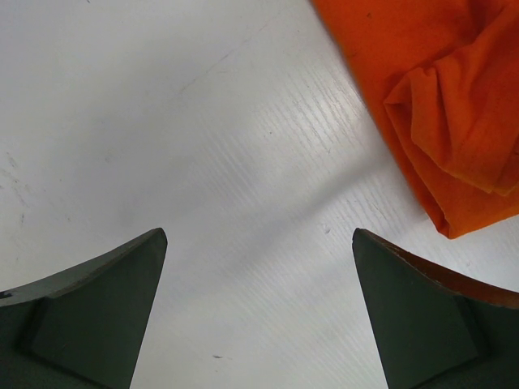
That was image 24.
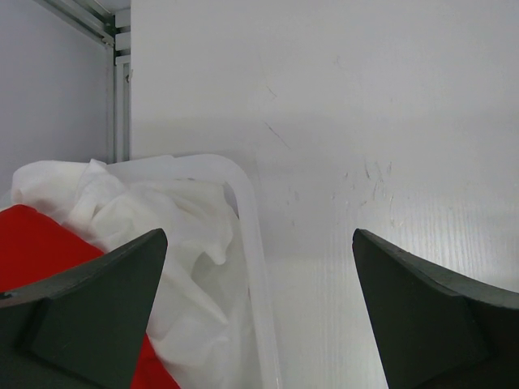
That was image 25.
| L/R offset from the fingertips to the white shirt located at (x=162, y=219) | left 2.7 in |
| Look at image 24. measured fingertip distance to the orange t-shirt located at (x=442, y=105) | 4.9 in |
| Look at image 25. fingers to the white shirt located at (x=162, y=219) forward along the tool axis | 1.9 in |
